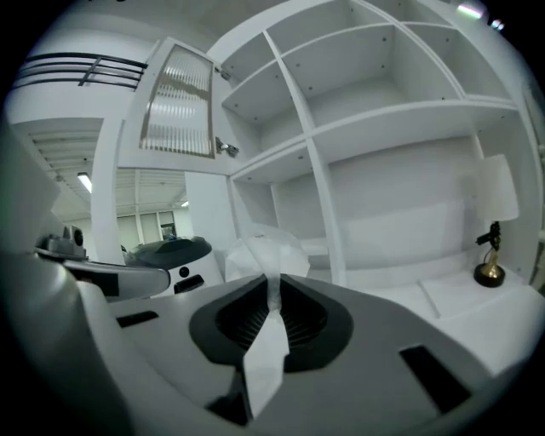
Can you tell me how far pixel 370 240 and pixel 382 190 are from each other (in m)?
0.153

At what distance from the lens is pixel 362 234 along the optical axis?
0.344 meters

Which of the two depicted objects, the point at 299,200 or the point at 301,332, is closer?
the point at 301,332

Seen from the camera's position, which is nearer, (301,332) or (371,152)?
(301,332)

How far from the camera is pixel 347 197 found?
354 mm

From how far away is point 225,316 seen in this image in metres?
0.055

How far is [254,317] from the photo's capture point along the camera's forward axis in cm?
8.0

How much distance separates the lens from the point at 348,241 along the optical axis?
36.6 cm

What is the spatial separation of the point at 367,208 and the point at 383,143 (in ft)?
0.634

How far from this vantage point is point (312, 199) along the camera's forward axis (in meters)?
0.430

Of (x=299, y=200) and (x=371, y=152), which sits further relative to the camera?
(x=299, y=200)

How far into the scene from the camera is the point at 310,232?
0.445 m

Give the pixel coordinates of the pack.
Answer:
[261, 251]

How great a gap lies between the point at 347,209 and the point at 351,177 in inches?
3.85

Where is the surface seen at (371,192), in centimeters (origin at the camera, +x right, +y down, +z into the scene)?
(28.2, -6.4, 32.0)

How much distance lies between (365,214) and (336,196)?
102mm

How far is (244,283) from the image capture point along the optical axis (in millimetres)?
87

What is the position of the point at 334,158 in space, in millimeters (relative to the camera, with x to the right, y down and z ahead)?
(184, -173, 357)
